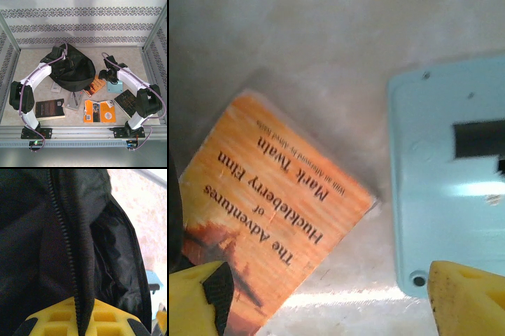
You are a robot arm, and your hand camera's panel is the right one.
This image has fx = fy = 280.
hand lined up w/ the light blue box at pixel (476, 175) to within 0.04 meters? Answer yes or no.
no

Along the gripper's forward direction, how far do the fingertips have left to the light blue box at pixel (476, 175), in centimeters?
about 6.0 centimeters

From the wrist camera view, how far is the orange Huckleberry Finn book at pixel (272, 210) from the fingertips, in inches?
about 3.5 inches

